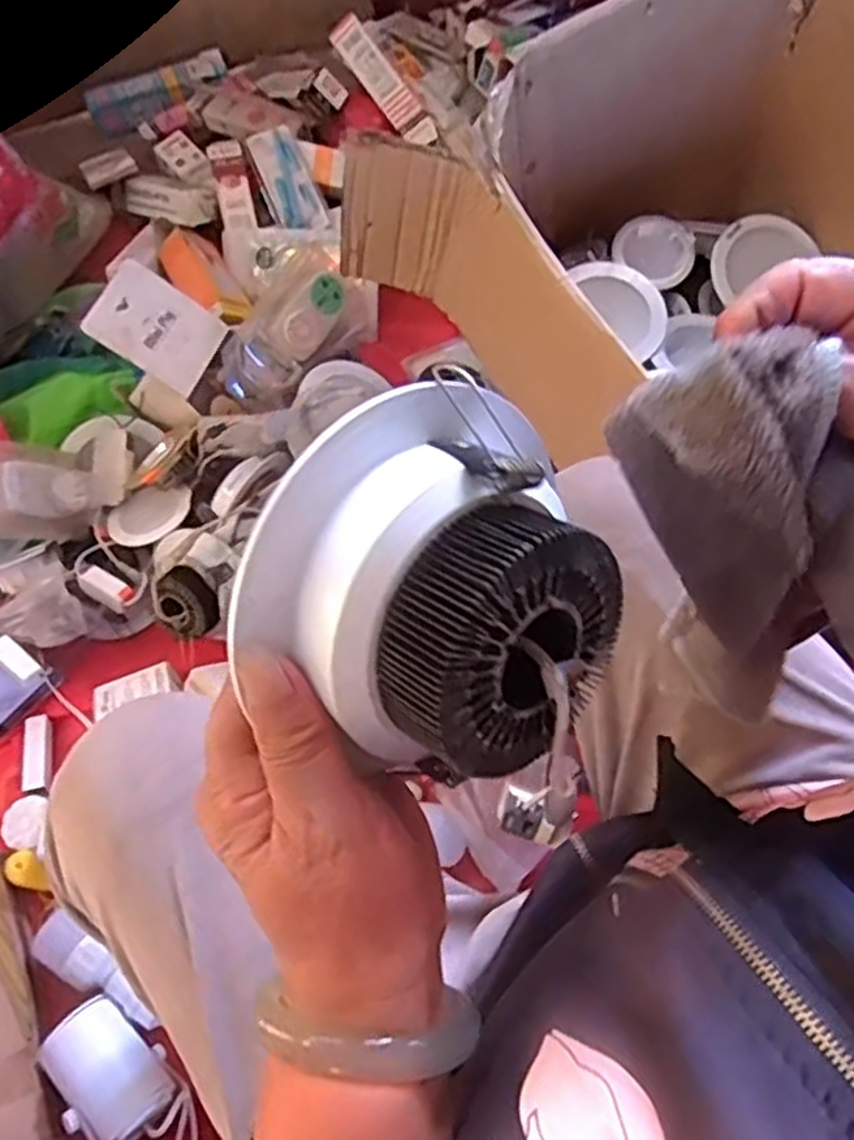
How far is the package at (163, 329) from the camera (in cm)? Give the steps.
Edge pixels: (102, 291), (209, 363)
Real size ≈ 14.1 cm
Apparent size = √((209 − 102)² + (363 − 291)²) = 129 px
Focal length ≈ 800 px
Distance from the camera = focal length × real size / apparent size = 800 × 14.1 / 129 = 87.4 cm
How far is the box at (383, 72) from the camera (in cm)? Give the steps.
Edge pixels: (338, 23), (431, 145)
Real size ≈ 21.5 cm
Apparent size = √((431 − 338)² + (145 − 23)²) = 153 px
Distance from the camera = focal length × real size / apparent size = 800 × 21.5 / 153 = 112.4 cm
